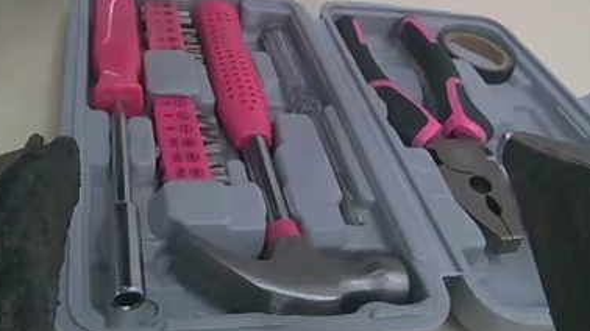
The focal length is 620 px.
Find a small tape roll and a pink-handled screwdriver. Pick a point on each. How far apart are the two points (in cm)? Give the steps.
Small tape roll: pixel (495, 64), depth ≈ 33.5 cm
Pink-handled screwdriver: pixel (117, 94), depth ≈ 23.7 cm
Difference in the image plane ≈ 18.5 cm
Depth difference = 33.5 − 23.7 = 9.8 cm
Total distance = √(difference in the image plane² + depth difference²) = √(18.5² + 9.8²) = 20.9 cm
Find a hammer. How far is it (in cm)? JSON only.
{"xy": [294, 281], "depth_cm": 18.5}
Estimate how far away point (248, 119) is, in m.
0.243
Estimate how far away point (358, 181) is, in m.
0.231
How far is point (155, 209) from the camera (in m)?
0.203
